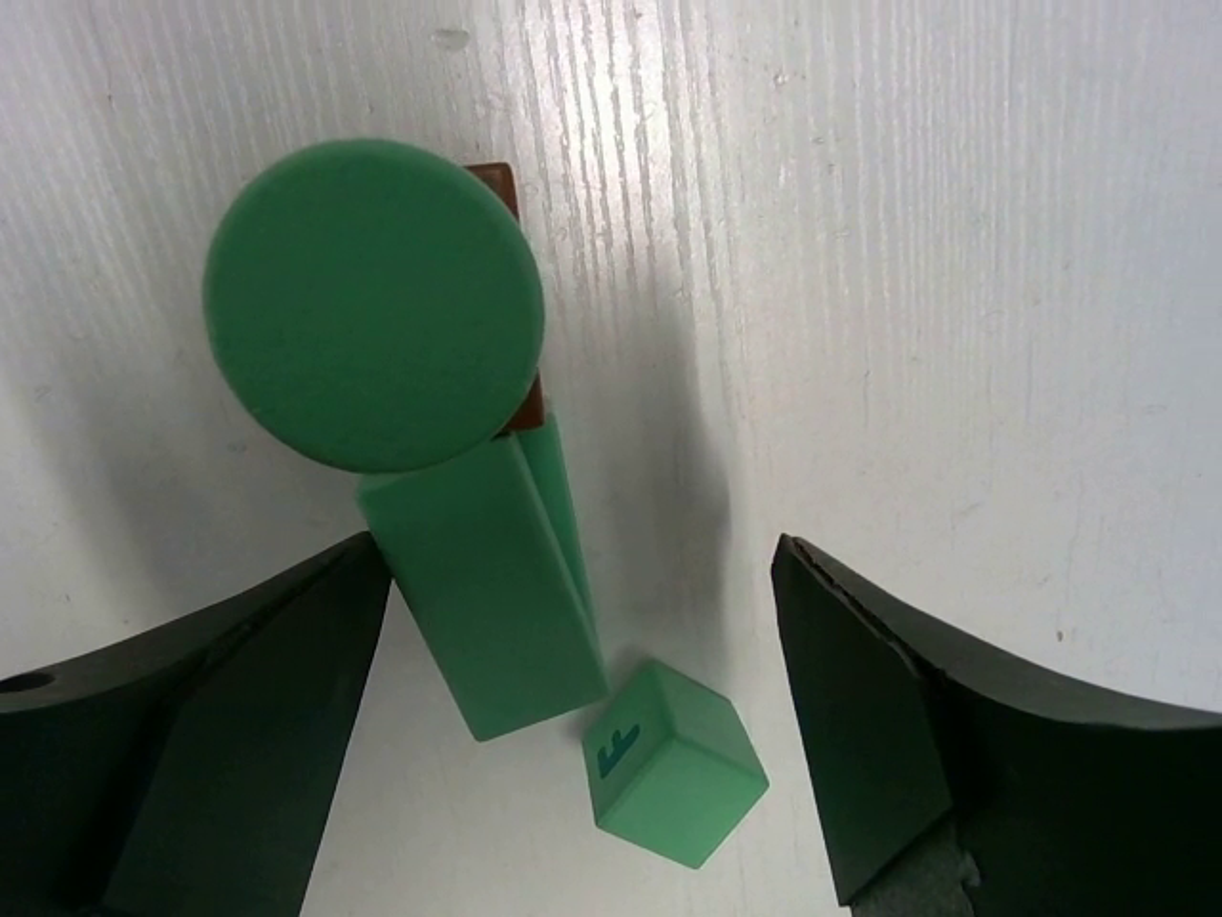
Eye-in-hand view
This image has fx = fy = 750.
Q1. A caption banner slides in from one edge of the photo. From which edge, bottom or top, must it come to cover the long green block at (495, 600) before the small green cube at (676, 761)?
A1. Top.

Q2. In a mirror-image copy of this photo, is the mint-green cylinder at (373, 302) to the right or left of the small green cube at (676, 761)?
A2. Right.

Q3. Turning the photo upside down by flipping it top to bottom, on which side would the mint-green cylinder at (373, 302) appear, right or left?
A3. Left.

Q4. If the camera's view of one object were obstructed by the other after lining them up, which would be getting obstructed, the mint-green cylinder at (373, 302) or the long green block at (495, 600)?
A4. The long green block.

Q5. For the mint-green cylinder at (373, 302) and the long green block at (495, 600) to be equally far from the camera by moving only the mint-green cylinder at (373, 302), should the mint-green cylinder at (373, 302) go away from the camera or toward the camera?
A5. Away from the camera.

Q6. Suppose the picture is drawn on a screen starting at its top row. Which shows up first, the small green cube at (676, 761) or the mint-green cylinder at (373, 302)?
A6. The mint-green cylinder.

